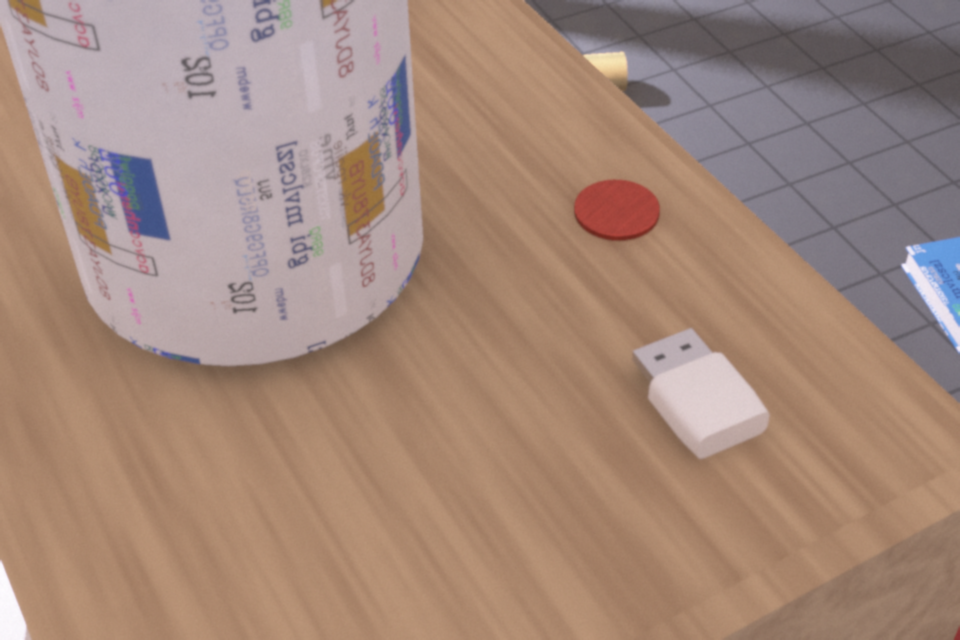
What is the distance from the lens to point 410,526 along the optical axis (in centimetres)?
26.1

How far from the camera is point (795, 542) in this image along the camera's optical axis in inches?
10.11

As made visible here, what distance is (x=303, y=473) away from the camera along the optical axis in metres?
0.270

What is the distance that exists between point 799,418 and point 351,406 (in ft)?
0.295

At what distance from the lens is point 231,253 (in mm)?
260

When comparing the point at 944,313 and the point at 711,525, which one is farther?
the point at 944,313

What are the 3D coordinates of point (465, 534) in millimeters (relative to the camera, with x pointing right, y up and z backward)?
(-3, -40, -259)

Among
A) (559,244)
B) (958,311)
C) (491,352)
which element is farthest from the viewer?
(958,311)

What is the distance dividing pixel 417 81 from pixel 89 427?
130 mm

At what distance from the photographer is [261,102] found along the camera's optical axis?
239mm

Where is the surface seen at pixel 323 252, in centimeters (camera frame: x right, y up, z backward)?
(-3.0, 1.3, -26.8)

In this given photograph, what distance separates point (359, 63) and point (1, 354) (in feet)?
0.348

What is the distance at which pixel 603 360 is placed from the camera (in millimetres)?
289

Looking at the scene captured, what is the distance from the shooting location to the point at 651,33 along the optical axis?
105.2 centimetres

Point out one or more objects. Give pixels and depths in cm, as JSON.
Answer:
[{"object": "plug", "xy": [700, 394], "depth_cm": 27.3}]

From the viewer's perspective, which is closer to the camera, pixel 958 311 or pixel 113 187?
pixel 113 187

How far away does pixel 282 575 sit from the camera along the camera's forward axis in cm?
25.4

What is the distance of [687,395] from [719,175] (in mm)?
682
